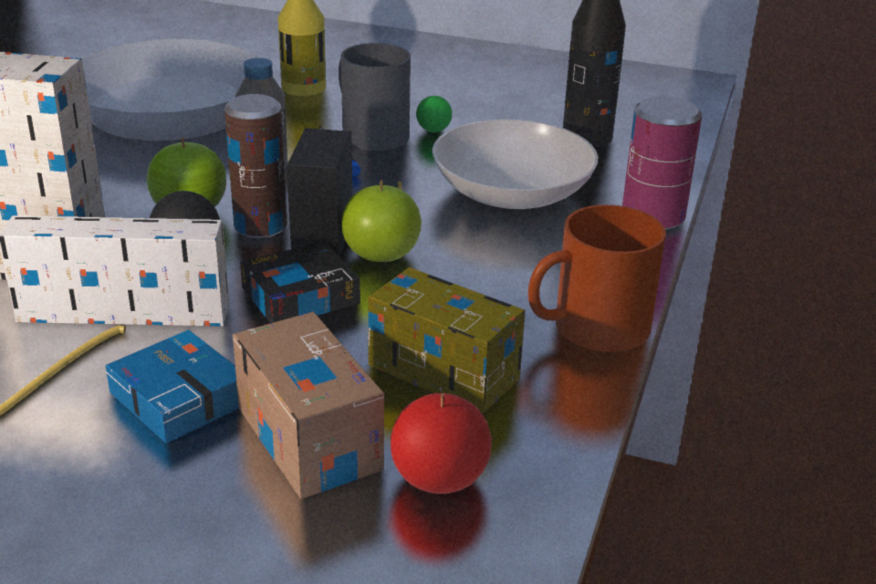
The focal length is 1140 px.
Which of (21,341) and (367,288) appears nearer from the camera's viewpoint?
(21,341)

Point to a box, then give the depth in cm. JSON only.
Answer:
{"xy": [309, 403], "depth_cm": 79.1}

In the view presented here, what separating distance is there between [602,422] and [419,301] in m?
0.17

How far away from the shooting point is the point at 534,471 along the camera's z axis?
33.34 inches

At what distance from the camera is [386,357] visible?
36.85 inches

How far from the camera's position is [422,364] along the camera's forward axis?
0.92m

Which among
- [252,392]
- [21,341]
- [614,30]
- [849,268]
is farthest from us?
[849,268]

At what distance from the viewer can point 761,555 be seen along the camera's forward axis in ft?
5.66

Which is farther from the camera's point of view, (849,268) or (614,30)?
(849,268)

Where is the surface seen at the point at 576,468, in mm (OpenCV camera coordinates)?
(103, 131, 851)

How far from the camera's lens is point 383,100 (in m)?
1.28

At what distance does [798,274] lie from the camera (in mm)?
2430

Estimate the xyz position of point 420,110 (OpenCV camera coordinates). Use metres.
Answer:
(-0.021, -0.211, 1.333)

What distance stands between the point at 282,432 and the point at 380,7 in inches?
38.72

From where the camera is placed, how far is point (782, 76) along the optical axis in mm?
3402

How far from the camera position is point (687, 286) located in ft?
5.64

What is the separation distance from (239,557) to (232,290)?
0.34 meters

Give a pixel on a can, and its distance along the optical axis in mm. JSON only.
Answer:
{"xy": [256, 165], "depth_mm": 1082}

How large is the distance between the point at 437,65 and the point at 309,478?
85.6cm
